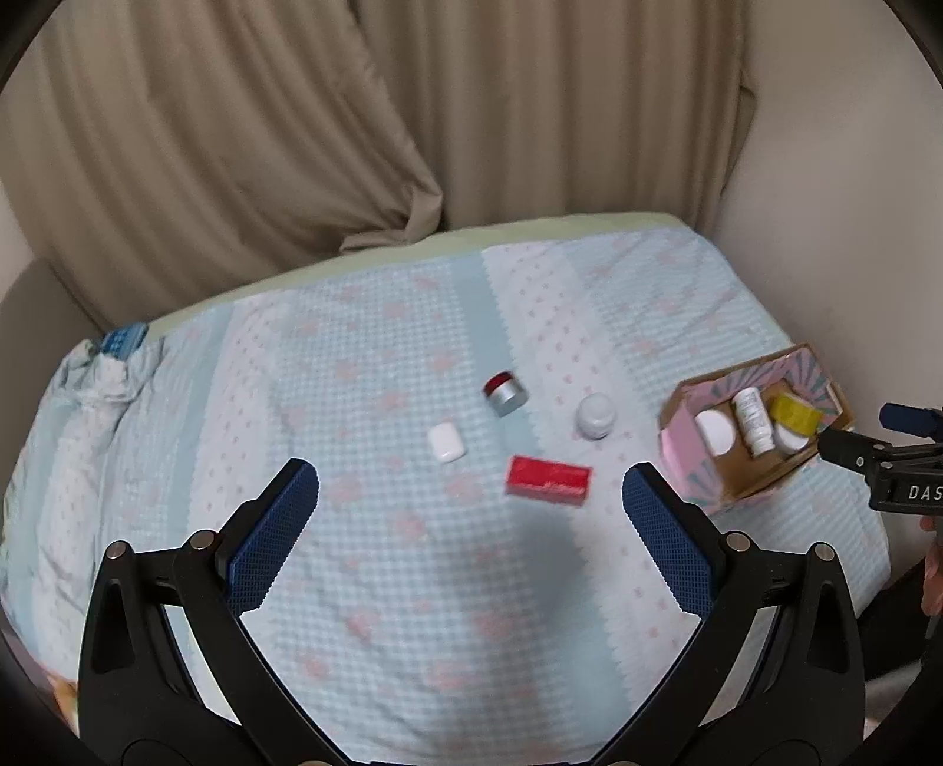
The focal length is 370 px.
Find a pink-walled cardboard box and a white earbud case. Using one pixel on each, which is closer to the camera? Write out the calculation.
Pink-walled cardboard box: pixel (696, 472), depth ≈ 39.3 cm
White earbud case: pixel (447, 442), depth ≈ 52.8 cm
Depths: 39.3 < 52.8
Closer to the camera: pink-walled cardboard box
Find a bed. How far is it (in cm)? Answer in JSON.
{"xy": [383, 590], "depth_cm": 40.3}
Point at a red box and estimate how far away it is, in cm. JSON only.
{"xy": [550, 481], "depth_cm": 44.3}
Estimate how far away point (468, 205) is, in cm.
81.0
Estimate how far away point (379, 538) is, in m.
0.449
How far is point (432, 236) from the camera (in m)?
0.851
